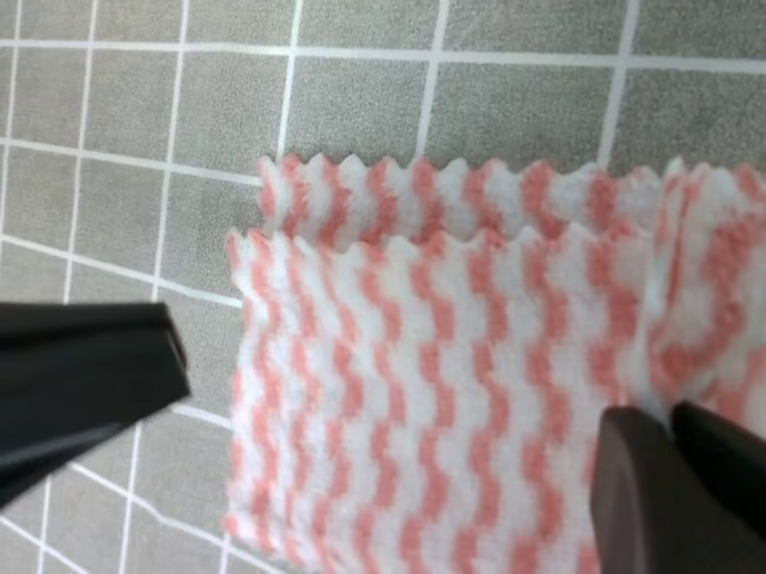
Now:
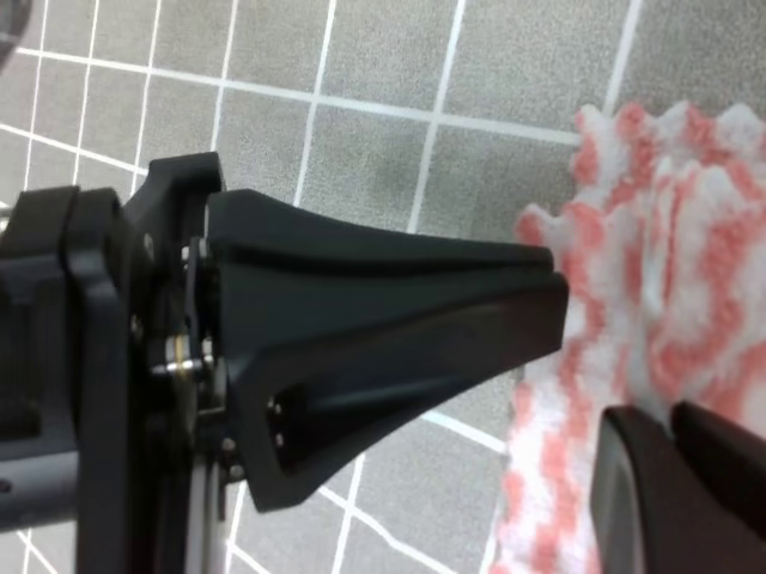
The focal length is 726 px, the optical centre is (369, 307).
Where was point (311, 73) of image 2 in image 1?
[75, 132]
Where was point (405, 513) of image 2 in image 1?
[169, 492]
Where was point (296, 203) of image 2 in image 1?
[71, 241]
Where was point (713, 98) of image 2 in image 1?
[340, 149]
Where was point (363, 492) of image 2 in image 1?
[138, 480]
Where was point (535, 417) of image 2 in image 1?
[244, 396]
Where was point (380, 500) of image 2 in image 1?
[150, 485]
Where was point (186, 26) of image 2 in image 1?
out of view
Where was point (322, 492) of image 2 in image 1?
[109, 486]
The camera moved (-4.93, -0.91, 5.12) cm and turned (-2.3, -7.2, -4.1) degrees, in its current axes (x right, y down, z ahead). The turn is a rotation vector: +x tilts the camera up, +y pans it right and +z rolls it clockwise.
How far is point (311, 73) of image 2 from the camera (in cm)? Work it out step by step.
Match in image 1: (75, 132)
Lens distortion: small
Corrected for the turn = (75, 132) rotated by (2.3, 7.2, 4.1) degrees = (188, 92)
Disparity in x = 188 - 311 = -123 px
Pixels from centre = 188 - 369 = -181 px
Depth = (focal length × move right - pixels from centre × move ahead) / disparity = (726 × (-4.93) - (-181) × 5.12) / (-123) = (-3579.18 - (-926.72)) / (-123) = -2652.46 / (-123) = 21.6 cm
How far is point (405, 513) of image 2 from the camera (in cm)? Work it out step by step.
Match in image 1: (169, 492)
Lens distortion: small
Corrected for the turn = (169, 492) rotated by (2.3, 7.2, 4.1) degrees = (255, 446)
Disparity in x = 255 - 405 = -150 px
Pixels from centre = 255 - 369 = -114 px
Depth = (focal length × move right - pixels from centre × move ahead) / disparity = (726 × (-4.93) - (-114) × 5.12) / (-150) = (-3579.18 - (-583.68)) / (-150) = -2995.5 / (-150) = 20.0 cm
